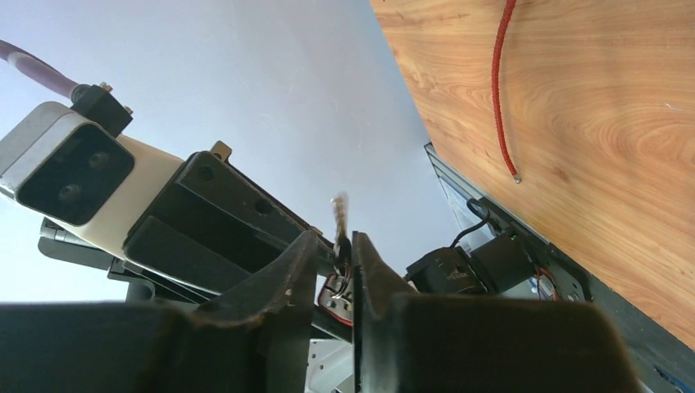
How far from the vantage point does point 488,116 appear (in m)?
0.358

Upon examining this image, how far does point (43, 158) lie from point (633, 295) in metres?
0.395

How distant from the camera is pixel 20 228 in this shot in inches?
24.30

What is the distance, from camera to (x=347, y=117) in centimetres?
64.8

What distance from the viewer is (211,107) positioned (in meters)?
0.600

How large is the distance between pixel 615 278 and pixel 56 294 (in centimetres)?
89.3

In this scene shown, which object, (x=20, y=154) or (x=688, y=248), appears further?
(x=688, y=248)

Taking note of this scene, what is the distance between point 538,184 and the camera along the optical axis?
13.19 inches

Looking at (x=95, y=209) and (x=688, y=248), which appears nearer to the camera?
(x=95, y=209)

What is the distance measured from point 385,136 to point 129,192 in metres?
0.547

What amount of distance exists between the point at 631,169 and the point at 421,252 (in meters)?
0.622

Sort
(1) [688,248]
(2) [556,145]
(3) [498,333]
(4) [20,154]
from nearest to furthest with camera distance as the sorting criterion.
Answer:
(3) [498,333] < (4) [20,154] < (1) [688,248] < (2) [556,145]

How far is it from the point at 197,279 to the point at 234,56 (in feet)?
1.641

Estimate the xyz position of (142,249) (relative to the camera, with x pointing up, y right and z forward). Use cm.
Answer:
(-2.5, -9.0, 15.7)

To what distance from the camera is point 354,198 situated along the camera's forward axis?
2.374 feet

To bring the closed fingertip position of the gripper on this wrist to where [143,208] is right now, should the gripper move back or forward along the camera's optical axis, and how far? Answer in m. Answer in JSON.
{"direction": "forward", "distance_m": 0.027}

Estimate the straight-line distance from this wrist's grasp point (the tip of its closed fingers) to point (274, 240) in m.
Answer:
0.035

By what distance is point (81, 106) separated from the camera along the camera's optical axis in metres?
0.149

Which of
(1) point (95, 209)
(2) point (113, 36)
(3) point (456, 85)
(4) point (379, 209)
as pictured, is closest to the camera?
(1) point (95, 209)

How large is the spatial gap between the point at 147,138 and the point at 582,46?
624 mm

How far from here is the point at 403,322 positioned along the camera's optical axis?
32 mm

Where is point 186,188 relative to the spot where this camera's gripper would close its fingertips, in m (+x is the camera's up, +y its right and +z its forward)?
(0.021, -0.069, 0.019)

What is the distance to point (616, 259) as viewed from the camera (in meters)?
0.276

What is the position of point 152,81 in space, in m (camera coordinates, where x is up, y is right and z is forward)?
(0.183, -0.311, 0.566)

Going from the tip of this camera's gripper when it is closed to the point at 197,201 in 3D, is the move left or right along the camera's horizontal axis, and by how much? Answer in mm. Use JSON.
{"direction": "left", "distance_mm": 68}

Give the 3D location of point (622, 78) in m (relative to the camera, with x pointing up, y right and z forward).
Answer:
(0.061, 0.145, 0.181)

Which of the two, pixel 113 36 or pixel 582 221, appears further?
pixel 113 36
